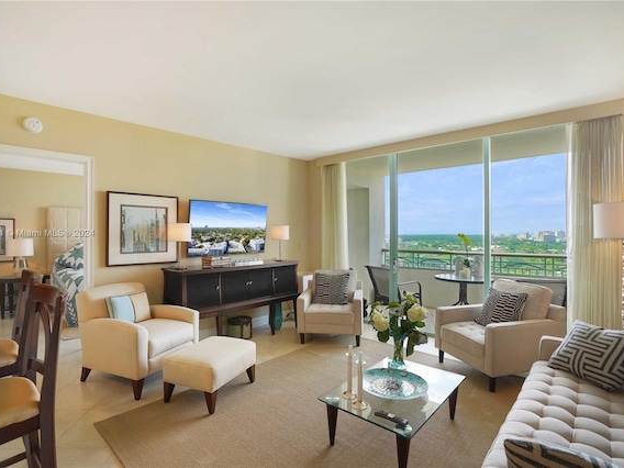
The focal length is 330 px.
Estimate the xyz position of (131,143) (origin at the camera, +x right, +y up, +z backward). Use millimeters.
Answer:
(-2021, 1013, -3702)

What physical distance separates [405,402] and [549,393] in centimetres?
80

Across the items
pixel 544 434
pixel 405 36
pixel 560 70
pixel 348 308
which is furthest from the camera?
pixel 348 308

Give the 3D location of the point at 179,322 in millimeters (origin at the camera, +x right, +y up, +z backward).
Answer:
(-1298, -866, -3254)

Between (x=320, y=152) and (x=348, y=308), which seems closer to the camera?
(x=348, y=308)

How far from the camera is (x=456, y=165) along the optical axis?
436cm

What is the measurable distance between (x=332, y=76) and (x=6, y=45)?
2.22m

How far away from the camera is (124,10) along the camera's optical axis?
182cm

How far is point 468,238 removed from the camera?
13.9 ft

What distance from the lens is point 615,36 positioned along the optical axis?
2.15 metres

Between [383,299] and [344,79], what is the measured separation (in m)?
3.12

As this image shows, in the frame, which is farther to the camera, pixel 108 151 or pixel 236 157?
pixel 236 157

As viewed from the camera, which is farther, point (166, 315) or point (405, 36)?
point (166, 315)

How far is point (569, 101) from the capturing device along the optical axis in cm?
318

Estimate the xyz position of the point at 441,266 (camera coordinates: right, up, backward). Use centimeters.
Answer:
(173, -44, -454)

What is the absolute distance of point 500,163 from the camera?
400 centimetres

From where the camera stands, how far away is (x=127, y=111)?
3361 mm

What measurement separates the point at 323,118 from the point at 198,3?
1.96 m

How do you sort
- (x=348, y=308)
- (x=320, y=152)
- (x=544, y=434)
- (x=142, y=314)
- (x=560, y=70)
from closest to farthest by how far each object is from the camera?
1. (x=544, y=434)
2. (x=560, y=70)
3. (x=142, y=314)
4. (x=348, y=308)
5. (x=320, y=152)

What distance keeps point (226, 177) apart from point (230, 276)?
4.66 ft

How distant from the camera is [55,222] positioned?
594 cm

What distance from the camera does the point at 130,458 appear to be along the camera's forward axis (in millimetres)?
1956

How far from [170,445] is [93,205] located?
252 centimetres
